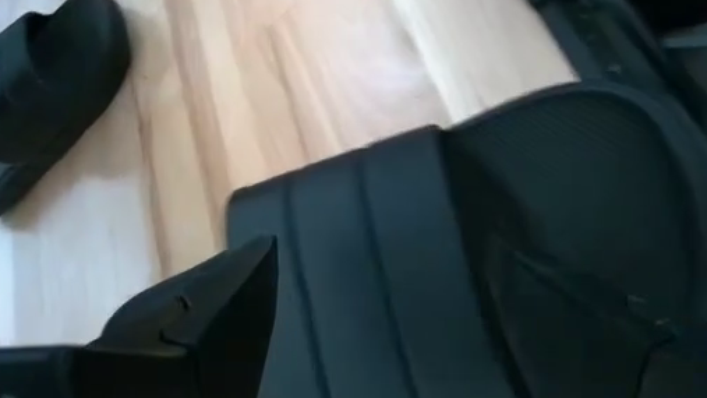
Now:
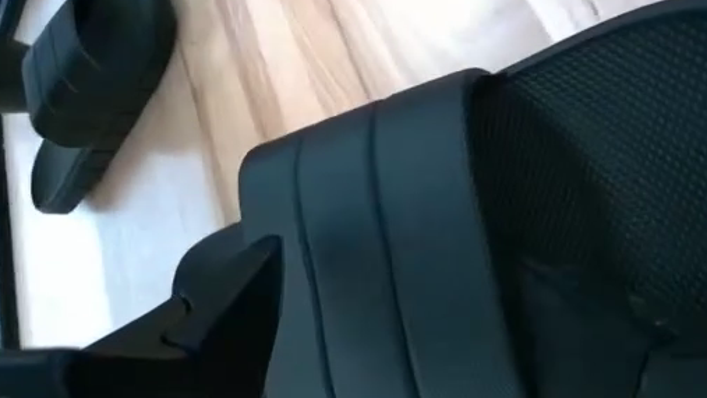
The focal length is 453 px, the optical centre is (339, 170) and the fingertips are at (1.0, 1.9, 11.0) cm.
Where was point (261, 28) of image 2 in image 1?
[214, 76]
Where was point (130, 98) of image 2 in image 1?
[72, 121]
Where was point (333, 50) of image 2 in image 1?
[278, 106]
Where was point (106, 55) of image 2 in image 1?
[54, 76]
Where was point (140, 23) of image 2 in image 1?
[92, 51]
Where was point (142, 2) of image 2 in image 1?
[98, 32]
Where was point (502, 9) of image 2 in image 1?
[418, 94]
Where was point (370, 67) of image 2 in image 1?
[309, 125]
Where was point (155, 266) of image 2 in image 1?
[76, 287]
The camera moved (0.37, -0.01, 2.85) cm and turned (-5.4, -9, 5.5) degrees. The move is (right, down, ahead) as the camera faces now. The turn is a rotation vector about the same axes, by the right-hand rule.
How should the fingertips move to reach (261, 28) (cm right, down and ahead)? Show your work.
In image 1: (214, 76)
Lens distortion: small
Without the rotation = (214, 76) rotated by (5.4, 9, -5.5) degrees = (276, 43)
Parallax in x = 276 - 261 = 15 px
Pixels from centre = 276 - 339 = -63 px
Depth = (focal length · move right - pixels from centre · move ahead) / parallax = (453 · 0.37 - (-63) · 2.85) / 15 = (167.61 - (-179.55)) / 15 = 347.16 / 15 = 23.1 cm
Right of the camera = (x - centre x) · depth / focal length = (261 - 339) · 23.1 / 453 = -4.0 cm
Down from the camera = (y - centre y) · depth / focal length = (28 - 170) · 23.1 / 453 = -7.2 cm
Offset = (right, down, depth) - fingertips = (-4.0, -7.2, 23.1) - (1.0, 1.9, 11.0) = (-5.0, -9.1, 12.1) cm
Between the fingers? no
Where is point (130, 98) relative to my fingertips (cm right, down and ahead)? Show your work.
In image 1: (72, 121)
Lens distortion: small
Without the rotation = (72, 121) rotated by (5.4, 9, -5.5) degrees = (153, 104)
Parallax in x = 153 - 130 = 23 px
Pixels from centre = 153 - 339 = -186 px
Depth = (focal length · move right - pixels from centre · move ahead) / parallax = (453 · 0.37 - (-186) · 2.85) / 23 = (167.61 - (-530.1)) / 23 = 697.71 / 23 = 30.3 cm
Right of the camera = (x - centre x) · depth / focal length = (130 - 339) · 30.3 / 453 = -14.0 cm
Down from the camera = (y - centre y) · depth / focal length = (98 - 170) · 30.3 / 453 = -4.8 cm
Offset = (right, down, depth) - fingertips = (-14.0, -4.8, 30.3) - (1.0, 1.9, 11.0) = (-15.0, -6.7, 19.3) cm
Between the fingers? no
